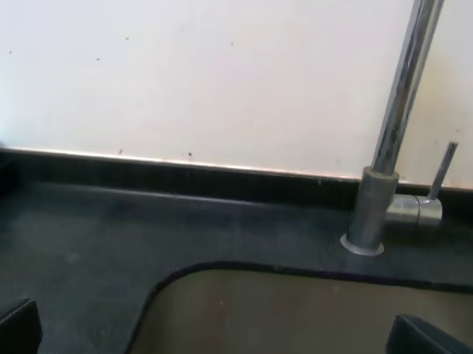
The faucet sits 335 mm from the gripper's fingertips.
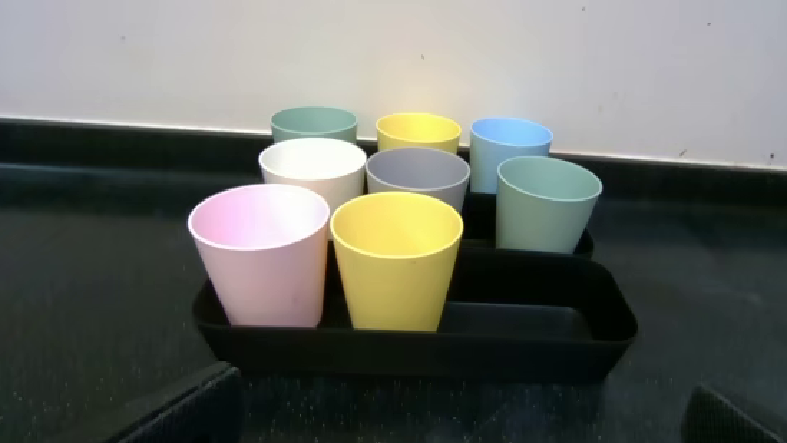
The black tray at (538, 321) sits 248 mm from the gripper's fingertips.
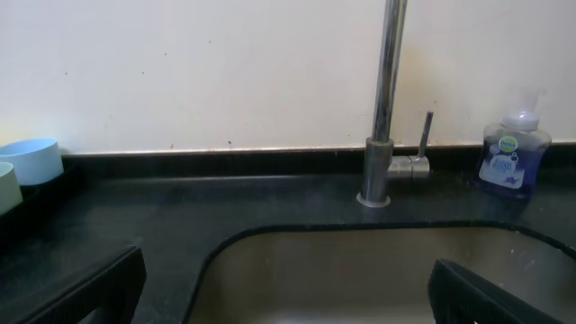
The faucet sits 329 mm from the gripper's fingertips.
